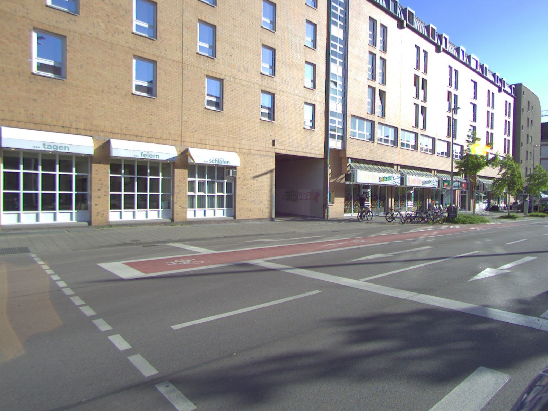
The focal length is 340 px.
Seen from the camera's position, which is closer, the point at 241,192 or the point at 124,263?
the point at 124,263

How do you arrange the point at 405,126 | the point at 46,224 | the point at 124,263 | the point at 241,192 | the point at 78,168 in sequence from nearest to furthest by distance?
1. the point at 124,263
2. the point at 46,224
3. the point at 78,168
4. the point at 241,192
5. the point at 405,126

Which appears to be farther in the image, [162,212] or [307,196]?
[307,196]

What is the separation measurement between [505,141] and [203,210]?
51010mm

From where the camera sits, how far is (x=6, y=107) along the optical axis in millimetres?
13167

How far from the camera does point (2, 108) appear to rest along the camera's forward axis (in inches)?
516

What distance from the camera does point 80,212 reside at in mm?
15190

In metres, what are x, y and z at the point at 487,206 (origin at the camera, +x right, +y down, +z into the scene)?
(30.98, 0.05, 49.93)

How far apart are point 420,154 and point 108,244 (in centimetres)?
3140

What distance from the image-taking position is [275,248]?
429 inches

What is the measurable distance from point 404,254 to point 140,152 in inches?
490

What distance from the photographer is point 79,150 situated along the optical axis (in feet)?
47.6

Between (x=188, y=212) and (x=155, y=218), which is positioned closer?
(x=155, y=218)

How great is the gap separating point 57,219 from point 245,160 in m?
10.1

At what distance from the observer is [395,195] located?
32.9m

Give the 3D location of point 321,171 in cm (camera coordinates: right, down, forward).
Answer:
(354, -250, 2576)

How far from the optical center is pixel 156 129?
16971mm

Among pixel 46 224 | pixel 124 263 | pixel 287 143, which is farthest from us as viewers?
pixel 287 143

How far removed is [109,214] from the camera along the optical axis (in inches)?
628

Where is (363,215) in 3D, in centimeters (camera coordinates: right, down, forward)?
(649, 66, 2489)

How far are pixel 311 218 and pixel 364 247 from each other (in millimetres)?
12343

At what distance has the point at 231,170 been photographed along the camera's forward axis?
19.7m

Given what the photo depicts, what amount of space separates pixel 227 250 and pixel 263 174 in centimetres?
1159
